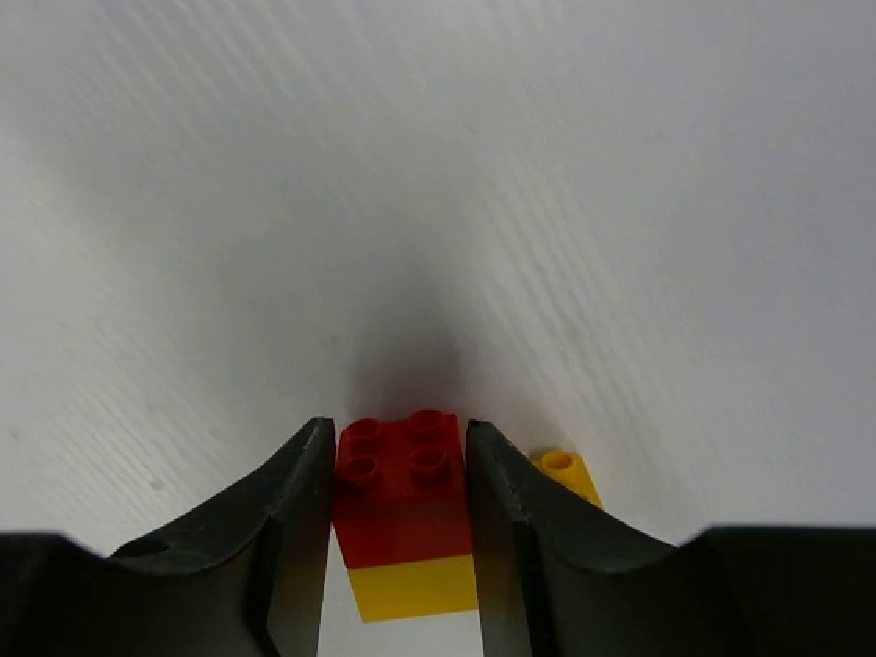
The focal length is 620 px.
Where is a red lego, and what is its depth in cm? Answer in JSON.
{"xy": [399, 509], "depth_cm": 12.7}
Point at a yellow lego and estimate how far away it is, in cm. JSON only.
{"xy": [424, 587], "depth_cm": 13.9}
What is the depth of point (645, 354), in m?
0.158
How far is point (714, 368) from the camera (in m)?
0.160
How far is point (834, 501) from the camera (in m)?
0.178
